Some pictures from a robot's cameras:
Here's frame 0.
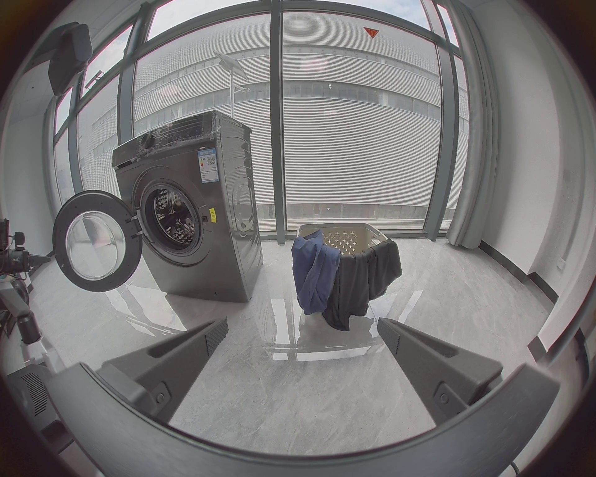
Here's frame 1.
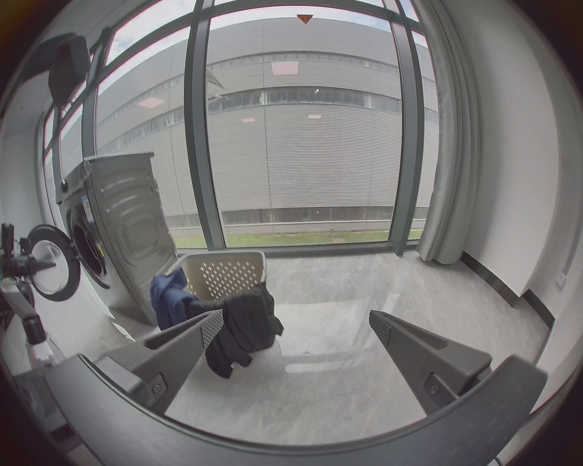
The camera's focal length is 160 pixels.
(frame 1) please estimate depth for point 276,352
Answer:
56.3 centimetres
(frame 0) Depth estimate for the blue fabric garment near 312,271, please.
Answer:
54.9 centimetres
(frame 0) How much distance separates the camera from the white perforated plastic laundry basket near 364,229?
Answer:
80.7 centimetres
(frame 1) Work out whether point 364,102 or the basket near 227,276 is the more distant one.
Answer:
point 364,102
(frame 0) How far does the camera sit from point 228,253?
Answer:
62.9 centimetres
